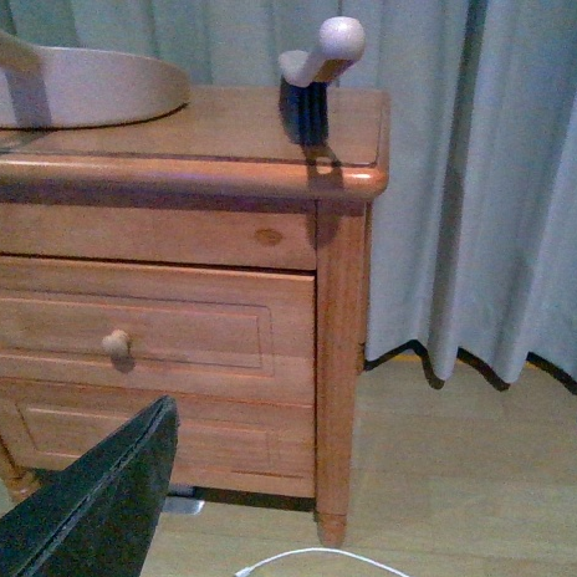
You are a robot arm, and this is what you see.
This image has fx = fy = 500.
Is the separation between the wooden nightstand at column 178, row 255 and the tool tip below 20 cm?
No.

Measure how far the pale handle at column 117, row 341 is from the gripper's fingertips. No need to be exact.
43 cm.

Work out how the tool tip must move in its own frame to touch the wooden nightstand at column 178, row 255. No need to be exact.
Left: 15 cm, down: 11 cm and forward: 32 cm.

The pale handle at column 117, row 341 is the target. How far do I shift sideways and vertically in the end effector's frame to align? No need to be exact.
Left: 22 cm and down: 20 cm.

